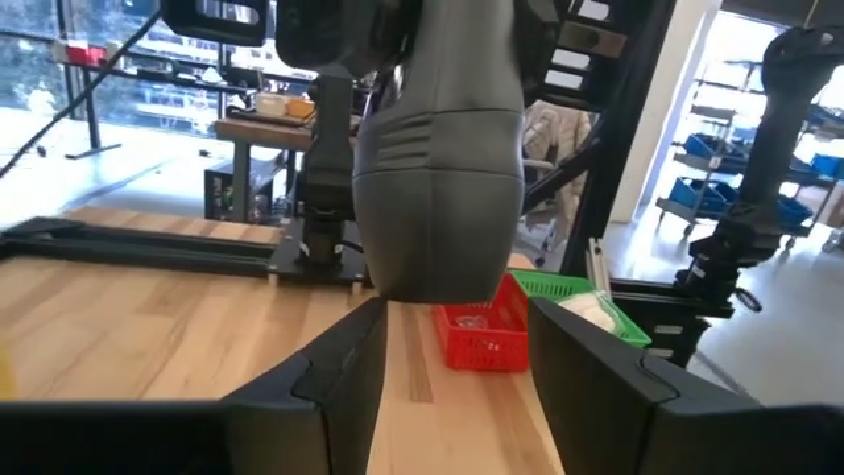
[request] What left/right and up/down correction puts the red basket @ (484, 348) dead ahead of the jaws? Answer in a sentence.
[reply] To aim the arm at the red basket @ (484, 348), jog it 50 millimeters to the right and 195 millimeters down.
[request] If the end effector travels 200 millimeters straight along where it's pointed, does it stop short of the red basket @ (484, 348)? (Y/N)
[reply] Y
